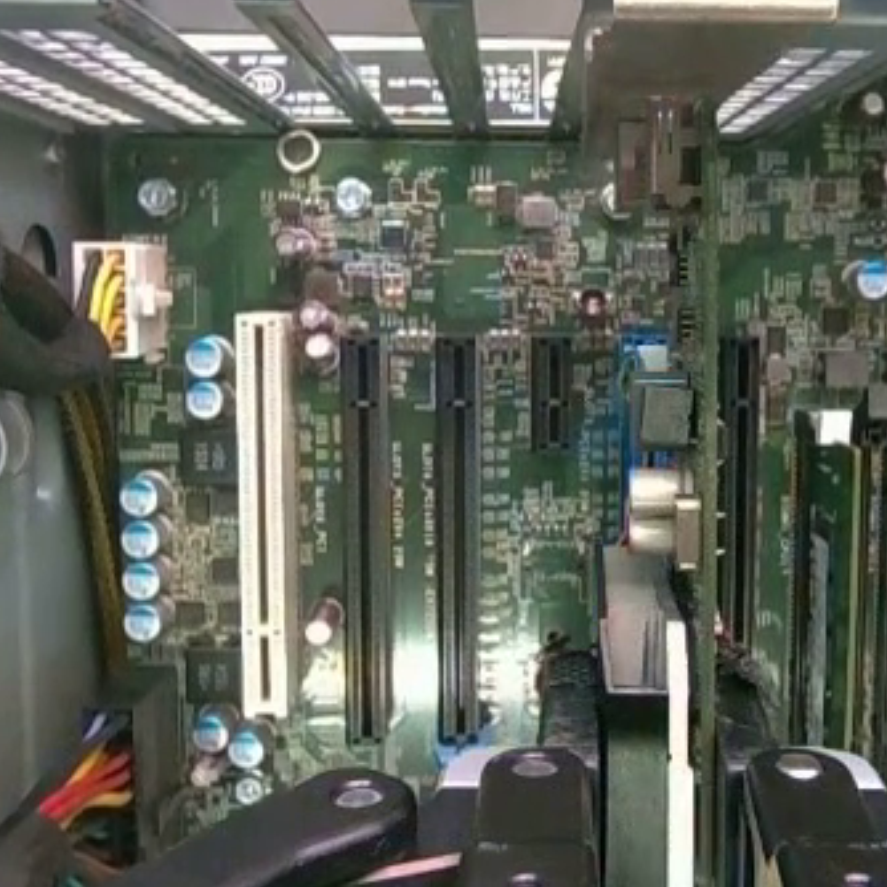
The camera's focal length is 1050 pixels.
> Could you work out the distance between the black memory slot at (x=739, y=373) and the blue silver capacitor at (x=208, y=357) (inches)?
4.5
